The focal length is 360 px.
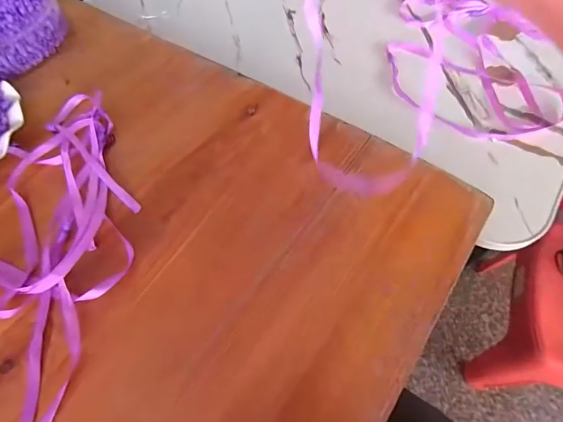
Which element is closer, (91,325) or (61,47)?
(91,325)

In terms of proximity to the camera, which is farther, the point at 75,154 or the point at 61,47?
the point at 61,47

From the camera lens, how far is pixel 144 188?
38.0 cm

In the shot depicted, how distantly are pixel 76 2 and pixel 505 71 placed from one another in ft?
2.18

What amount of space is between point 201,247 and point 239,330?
0.09m

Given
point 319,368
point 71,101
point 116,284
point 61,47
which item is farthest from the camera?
point 61,47

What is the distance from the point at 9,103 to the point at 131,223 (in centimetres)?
24.6

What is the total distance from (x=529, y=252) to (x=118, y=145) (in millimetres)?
822

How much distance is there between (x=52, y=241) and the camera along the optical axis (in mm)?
343

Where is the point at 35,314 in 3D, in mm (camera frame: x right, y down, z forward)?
(-220, 93, 320)

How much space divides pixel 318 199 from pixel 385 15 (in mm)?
384

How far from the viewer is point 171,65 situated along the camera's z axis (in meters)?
0.47

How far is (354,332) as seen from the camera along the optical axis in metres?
0.31

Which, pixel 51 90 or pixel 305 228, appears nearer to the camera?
pixel 305 228

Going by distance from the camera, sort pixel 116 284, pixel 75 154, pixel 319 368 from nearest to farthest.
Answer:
pixel 319 368
pixel 116 284
pixel 75 154

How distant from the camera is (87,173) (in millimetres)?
385

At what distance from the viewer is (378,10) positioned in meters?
0.56

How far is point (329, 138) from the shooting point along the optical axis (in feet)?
1.30

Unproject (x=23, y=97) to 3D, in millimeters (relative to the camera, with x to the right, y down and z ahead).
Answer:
(-324, -144, 440)

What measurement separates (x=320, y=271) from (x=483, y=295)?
920mm

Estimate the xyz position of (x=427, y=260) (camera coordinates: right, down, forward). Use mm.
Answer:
(135, 45, 330)

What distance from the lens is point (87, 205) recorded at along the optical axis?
363 millimetres

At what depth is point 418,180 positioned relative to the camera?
0.36m
